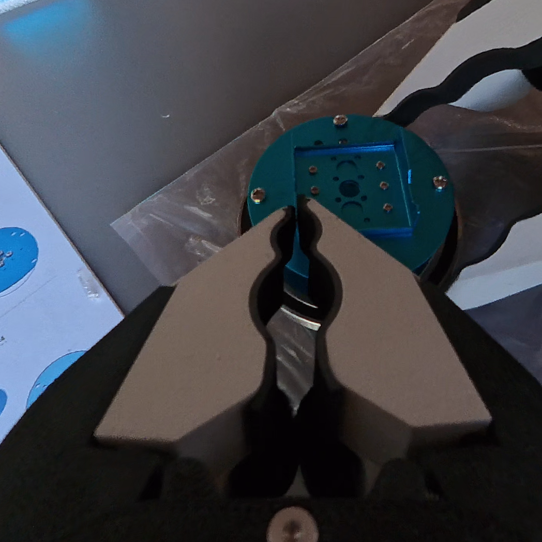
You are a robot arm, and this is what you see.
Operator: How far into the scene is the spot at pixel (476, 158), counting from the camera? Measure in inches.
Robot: 7.6 in.
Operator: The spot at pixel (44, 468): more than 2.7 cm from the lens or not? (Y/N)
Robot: Y.
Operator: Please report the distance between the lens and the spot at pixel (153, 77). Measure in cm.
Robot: 23.9 cm.
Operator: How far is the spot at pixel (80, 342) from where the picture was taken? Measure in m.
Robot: 0.189 m.
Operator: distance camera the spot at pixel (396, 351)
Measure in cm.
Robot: 7.9 cm.
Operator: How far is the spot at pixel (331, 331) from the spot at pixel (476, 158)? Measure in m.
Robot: 0.156 m.
